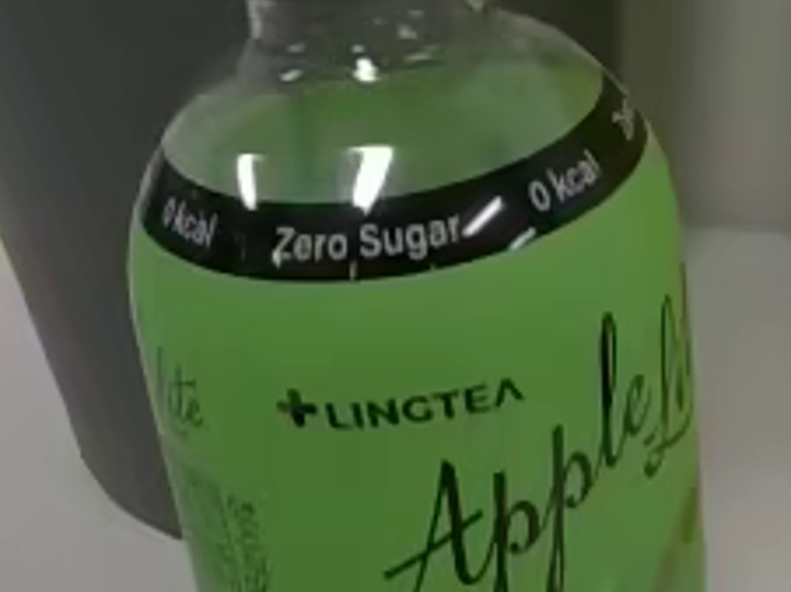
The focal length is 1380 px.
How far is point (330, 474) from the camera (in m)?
0.13
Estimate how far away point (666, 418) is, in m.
0.14
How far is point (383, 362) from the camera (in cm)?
12.9
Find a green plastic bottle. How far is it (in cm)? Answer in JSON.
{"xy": [414, 341], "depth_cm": 12.9}
